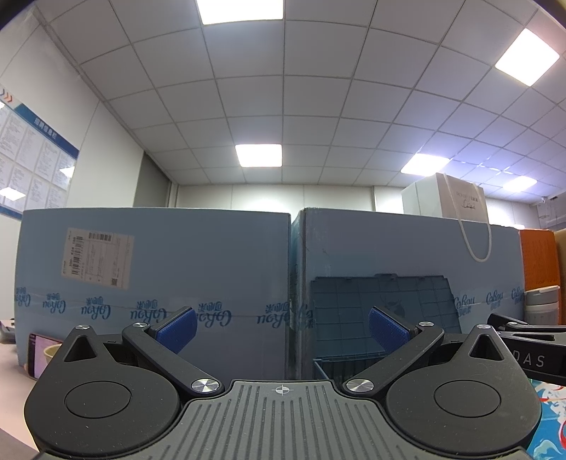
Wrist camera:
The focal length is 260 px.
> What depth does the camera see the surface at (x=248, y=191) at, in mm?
Somewhere near 4206 mm.
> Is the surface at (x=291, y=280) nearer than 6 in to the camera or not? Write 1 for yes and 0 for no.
0
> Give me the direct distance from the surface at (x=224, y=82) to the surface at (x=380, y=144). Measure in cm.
The distance is about 196.5 cm.
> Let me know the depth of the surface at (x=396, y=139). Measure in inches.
109.6 in or so.
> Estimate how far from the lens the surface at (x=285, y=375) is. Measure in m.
Somewhere near 0.314 m.
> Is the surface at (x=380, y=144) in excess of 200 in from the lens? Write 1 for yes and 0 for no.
0
